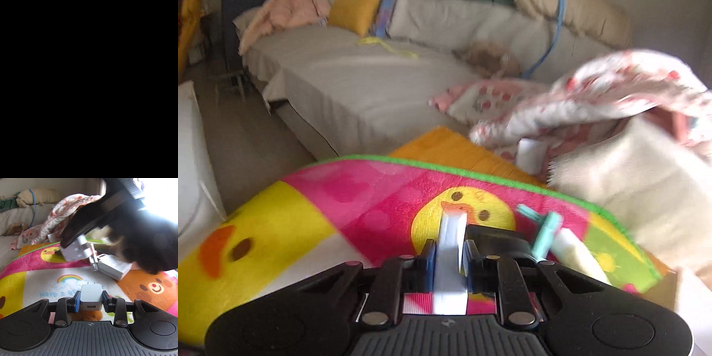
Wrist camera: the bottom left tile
Operator: What's the distance to the colourful mat at [22, 282] from the camera position?
A. 13.7 inches
B. 7.2 inches
Robot: B. 7.2 inches
Operator: whats closer to the camera the white USB charger plug at [91, 295] or the red-capped tube at [93, 259]
A. the red-capped tube
B. the white USB charger plug
Robot: B. the white USB charger plug
Operator: Camera-to-small white carton at [113, 267] range?
A. 15.9 inches
B. 9.2 inches
Robot: B. 9.2 inches
Operator: depth of pixel [51, 244]
A. 7.7 inches
B. 14.7 inches
C. 28.1 inches
Robot: B. 14.7 inches
Operator: Along the viewing direction, how far away is pixel [92, 291]?
A. 18.5 inches
B. 2.8 inches
C. 5.3 inches
D. 9.9 inches
Robot: C. 5.3 inches
Operator: What's the camera depth reading for pixel [162, 293]?
A. 48.6 inches
B. 14.5 inches
C. 26.5 inches
D. 7.9 inches
Robot: D. 7.9 inches
Operator: Work out which of pixel [129, 268] and pixel [105, 340] is closer to the camera.
A. pixel [129, 268]
B. pixel [105, 340]
Robot: B. pixel [105, 340]
